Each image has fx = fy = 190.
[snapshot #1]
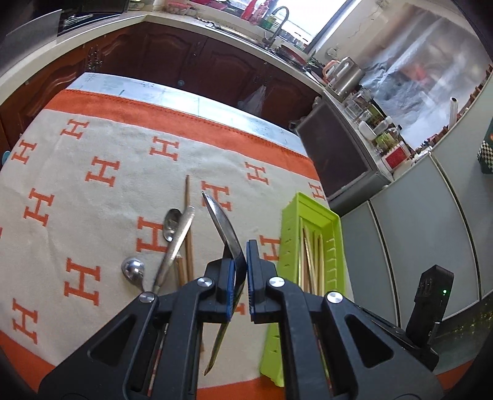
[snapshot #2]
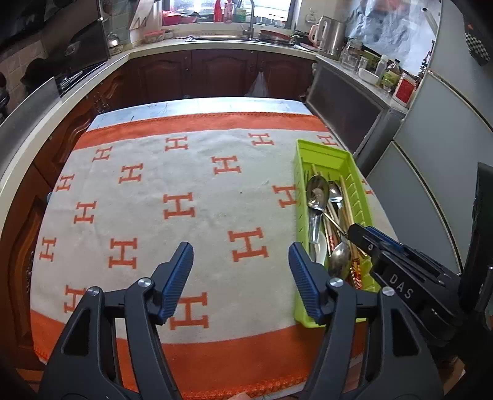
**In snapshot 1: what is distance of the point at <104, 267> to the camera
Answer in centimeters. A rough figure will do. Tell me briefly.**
Depth: 16 centimeters.

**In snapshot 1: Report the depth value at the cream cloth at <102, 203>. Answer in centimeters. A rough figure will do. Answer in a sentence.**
The camera is 19 centimeters from the cream cloth at <102, 203>.

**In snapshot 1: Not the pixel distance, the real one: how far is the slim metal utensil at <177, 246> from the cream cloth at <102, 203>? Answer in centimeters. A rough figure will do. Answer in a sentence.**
I'd say 11 centimeters.

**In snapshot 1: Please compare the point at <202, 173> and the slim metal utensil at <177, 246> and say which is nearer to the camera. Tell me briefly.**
the slim metal utensil at <177, 246>

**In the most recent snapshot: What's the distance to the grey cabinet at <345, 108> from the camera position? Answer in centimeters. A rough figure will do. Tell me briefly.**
Roughly 75 centimeters.

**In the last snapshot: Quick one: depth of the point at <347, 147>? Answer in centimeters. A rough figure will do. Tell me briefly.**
Around 78 centimeters.

